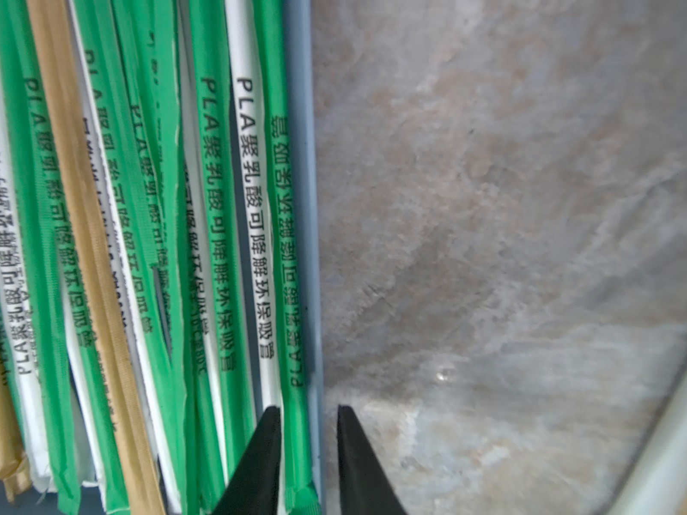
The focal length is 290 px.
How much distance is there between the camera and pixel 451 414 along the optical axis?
111 millimetres

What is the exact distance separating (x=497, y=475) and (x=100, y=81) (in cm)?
19.2

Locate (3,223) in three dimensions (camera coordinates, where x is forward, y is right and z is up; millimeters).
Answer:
(98, -129, 12)

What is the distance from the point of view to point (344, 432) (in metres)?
0.078

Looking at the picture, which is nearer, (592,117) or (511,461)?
(592,117)

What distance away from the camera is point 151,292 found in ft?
0.336

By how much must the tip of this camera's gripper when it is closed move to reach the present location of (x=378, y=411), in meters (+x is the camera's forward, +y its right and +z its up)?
(0.020, 0.020, -0.005)

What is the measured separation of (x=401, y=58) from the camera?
91 millimetres

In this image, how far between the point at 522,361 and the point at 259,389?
0.095 metres

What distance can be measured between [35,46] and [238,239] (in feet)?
0.293

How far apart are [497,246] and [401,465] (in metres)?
0.067

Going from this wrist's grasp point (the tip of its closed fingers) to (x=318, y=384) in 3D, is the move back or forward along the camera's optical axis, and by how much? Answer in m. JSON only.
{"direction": "forward", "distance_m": 0.019}

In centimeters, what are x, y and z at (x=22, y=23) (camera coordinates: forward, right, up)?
(8.7, -10.6, 7.2)

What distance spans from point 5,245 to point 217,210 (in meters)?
0.087

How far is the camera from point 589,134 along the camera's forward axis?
0.090 metres

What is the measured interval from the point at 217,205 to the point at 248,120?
2.8cm

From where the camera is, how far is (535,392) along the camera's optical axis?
106 mm

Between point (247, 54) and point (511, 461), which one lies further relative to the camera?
point (511, 461)

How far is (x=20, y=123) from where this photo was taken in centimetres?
9.3

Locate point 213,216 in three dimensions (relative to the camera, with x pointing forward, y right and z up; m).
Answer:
(0.096, -0.045, 0.013)

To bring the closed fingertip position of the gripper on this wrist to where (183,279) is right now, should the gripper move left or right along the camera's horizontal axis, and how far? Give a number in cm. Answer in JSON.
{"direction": "left", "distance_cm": 5.1}

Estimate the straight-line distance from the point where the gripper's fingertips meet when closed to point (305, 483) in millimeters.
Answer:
42

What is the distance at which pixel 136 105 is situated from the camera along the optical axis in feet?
0.299

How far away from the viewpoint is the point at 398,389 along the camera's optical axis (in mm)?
112
